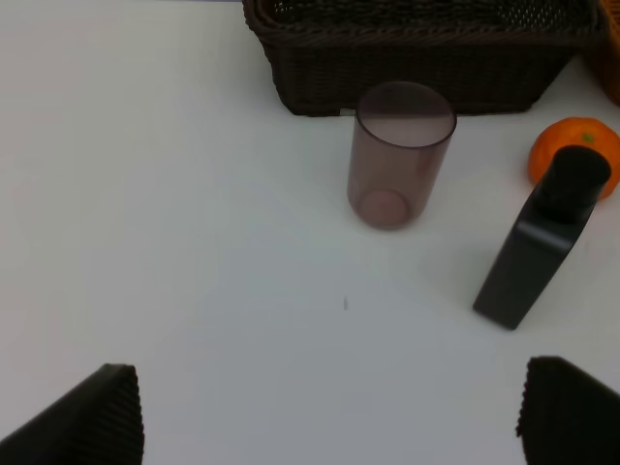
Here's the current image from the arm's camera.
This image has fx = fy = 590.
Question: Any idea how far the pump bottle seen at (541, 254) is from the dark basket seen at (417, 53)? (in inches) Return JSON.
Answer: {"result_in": 7.8}

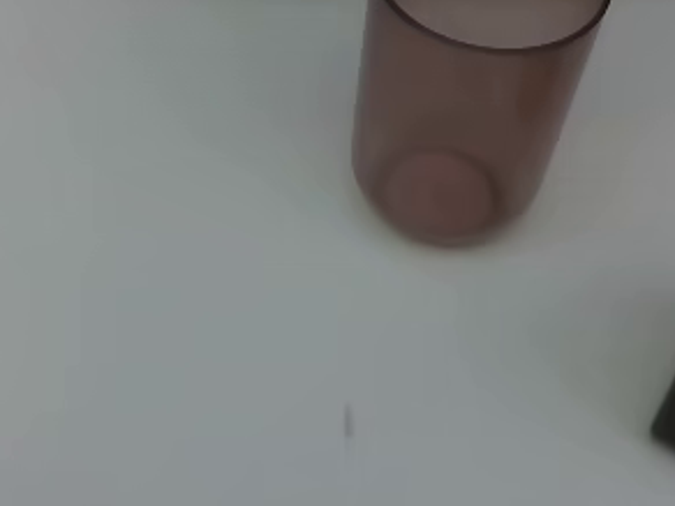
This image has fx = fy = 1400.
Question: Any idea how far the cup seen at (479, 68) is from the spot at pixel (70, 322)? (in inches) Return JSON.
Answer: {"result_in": 5.9}

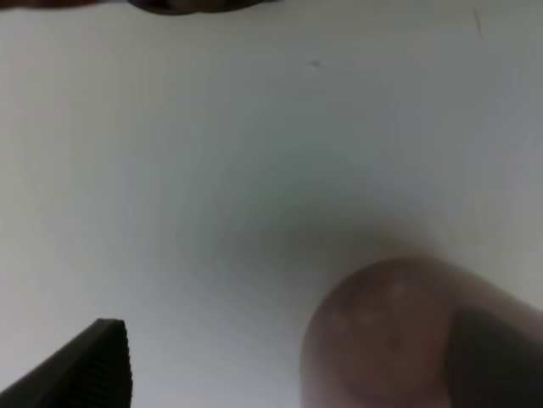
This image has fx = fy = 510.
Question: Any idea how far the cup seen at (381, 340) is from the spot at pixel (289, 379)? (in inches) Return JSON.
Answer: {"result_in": 1.2}

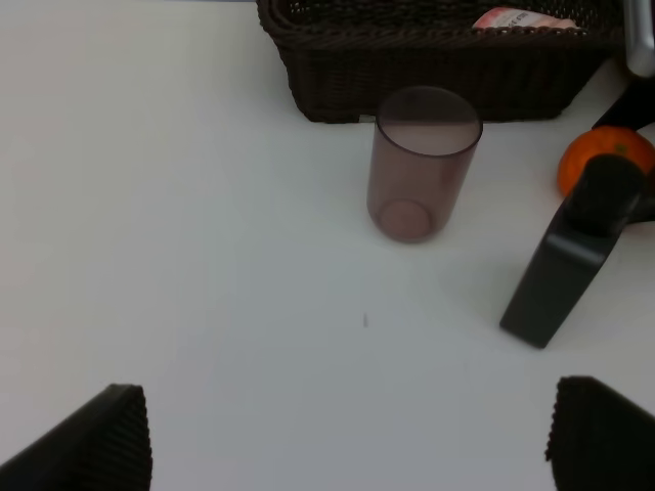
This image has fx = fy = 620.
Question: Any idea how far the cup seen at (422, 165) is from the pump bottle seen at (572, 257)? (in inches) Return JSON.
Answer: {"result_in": 4.1}

